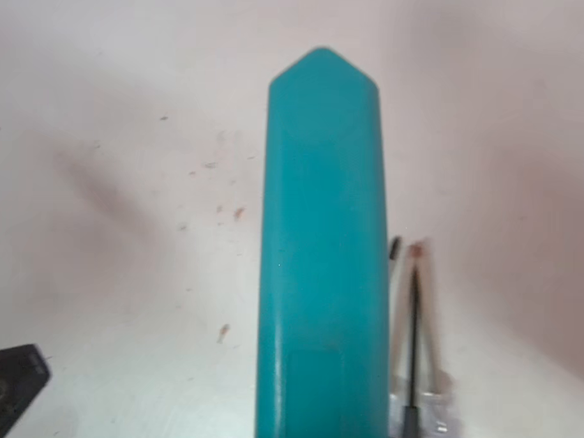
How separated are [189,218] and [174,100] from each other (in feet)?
0.245

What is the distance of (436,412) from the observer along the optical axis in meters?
0.210

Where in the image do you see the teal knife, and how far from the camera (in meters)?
(323,241), 0.087 meters

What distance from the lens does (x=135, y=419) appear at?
246mm

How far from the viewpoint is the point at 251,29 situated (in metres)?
0.280

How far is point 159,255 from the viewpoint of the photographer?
0.263 meters

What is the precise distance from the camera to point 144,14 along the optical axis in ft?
0.990

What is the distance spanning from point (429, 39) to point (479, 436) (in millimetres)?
206

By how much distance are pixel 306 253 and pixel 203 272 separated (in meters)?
0.178

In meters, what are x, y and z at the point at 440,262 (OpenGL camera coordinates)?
(0.079, -0.022, -0.224)

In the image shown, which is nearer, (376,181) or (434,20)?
(376,181)

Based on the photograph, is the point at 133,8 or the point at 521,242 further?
the point at 133,8

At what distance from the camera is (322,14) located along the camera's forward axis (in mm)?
271

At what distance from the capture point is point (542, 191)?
22.0 centimetres

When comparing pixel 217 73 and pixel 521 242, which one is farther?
pixel 217 73

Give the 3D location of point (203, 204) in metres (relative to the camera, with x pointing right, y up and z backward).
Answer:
(-0.053, 0.008, -0.263)

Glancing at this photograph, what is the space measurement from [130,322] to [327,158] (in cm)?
20.7

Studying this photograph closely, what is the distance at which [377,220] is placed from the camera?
0.294ft
